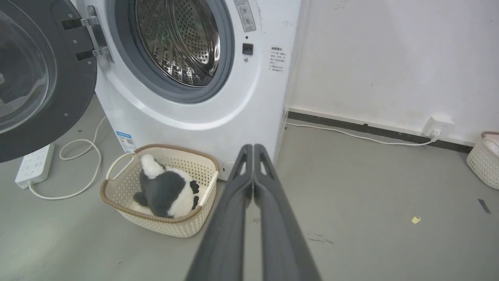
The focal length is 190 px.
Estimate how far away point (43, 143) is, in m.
0.484
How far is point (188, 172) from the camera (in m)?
0.661
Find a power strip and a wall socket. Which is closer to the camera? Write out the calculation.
Power strip: pixel (35, 164), depth ≈ 72.0 cm
Wall socket: pixel (441, 123), depth ≈ 83.1 cm
Compare the depths: 72.0 < 83.1
Closer to the camera: power strip
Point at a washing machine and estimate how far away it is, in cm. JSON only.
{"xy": [85, 37], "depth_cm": 46.3}
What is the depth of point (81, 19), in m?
0.443
